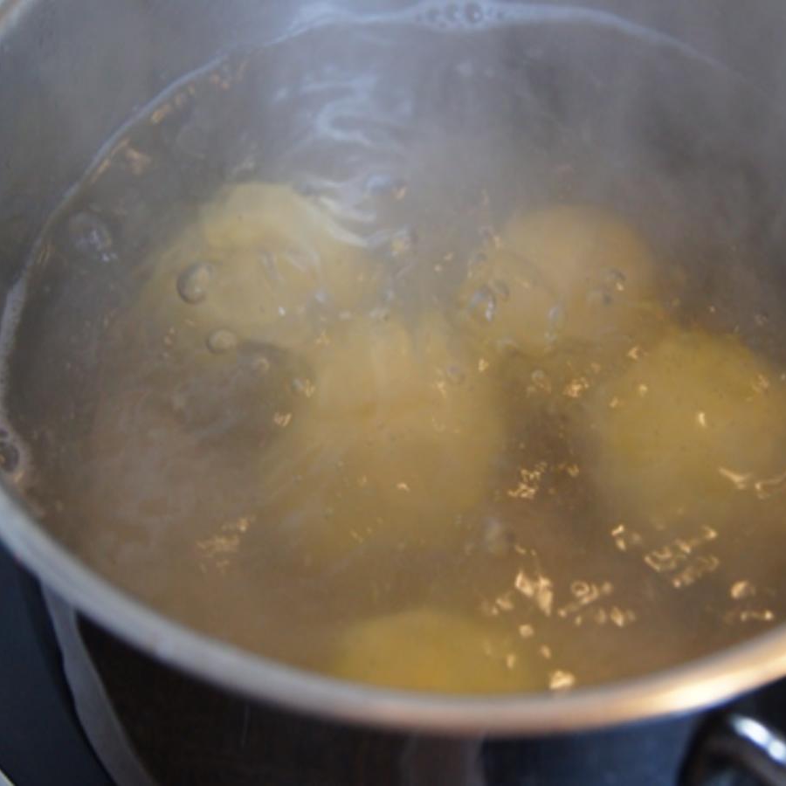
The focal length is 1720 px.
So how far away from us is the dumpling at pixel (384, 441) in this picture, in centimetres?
35.3 centimetres
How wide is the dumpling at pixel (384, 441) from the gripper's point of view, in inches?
2.0 inches
